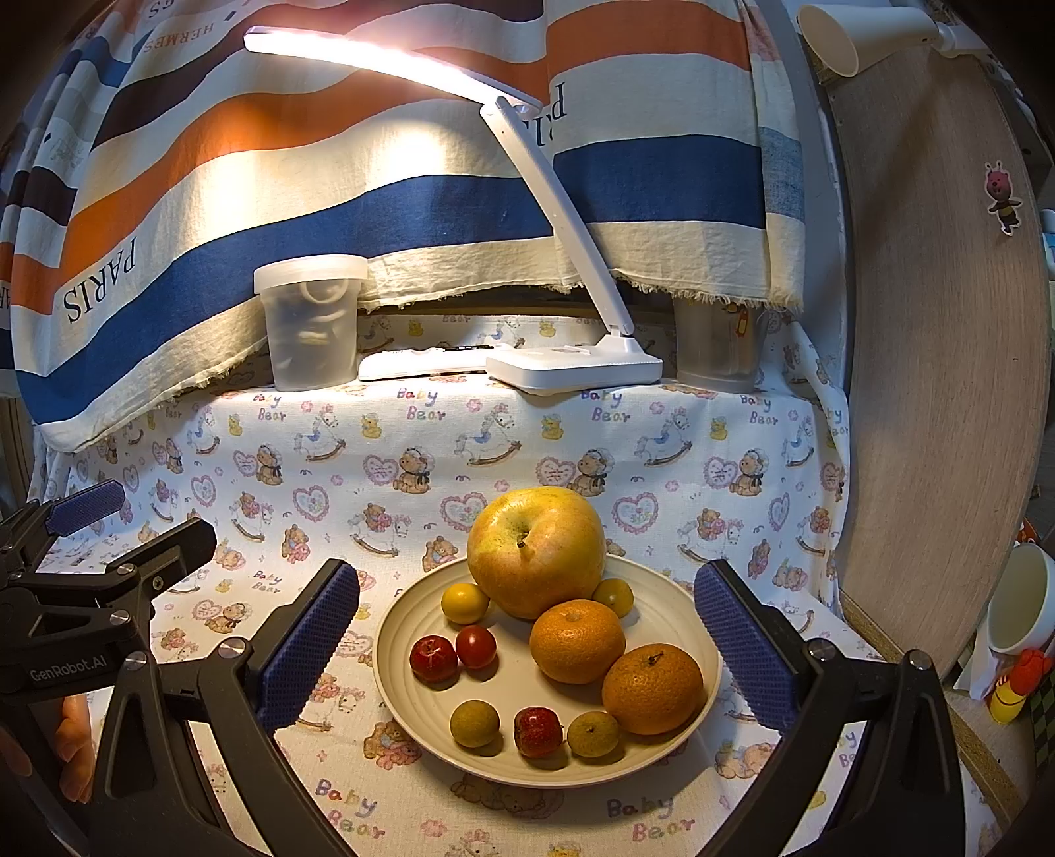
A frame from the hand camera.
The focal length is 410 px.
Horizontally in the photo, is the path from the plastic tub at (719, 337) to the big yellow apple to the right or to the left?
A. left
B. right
A. left
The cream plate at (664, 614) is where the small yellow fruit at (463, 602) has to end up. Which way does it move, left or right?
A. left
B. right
B. right
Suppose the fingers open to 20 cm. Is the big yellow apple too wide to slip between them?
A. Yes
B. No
B. No
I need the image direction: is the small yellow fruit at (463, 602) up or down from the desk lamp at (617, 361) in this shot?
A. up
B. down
B. down
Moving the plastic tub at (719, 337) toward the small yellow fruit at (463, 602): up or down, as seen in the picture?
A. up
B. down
B. down
